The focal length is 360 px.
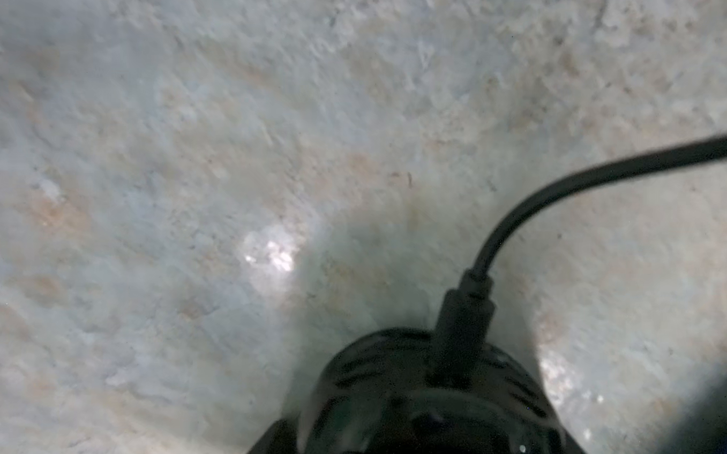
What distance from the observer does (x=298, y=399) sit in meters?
0.094

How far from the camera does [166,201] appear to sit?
84mm

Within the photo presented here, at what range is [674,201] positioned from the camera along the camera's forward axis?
6.9 cm

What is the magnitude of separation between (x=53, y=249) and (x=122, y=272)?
1.5 centimetres

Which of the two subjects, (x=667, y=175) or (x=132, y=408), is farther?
(x=132, y=408)

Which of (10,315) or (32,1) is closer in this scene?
(32,1)

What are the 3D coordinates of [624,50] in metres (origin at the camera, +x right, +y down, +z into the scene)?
(0.051, -0.032, 0.063)

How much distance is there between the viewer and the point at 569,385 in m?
0.084

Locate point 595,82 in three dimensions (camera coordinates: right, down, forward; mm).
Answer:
(46, -27, 65)

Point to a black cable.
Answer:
[629,163]

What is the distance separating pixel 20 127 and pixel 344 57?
68 millimetres

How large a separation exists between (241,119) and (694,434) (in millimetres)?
132

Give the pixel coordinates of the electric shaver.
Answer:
[407, 398]

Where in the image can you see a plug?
[462,331]

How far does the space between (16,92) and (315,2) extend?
0.206 feet

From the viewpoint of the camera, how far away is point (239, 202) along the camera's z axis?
0.082m

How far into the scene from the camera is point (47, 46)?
0.079 metres

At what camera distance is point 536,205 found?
0.072 meters

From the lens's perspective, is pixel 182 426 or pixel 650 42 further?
pixel 182 426

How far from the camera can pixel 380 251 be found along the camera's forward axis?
81 millimetres
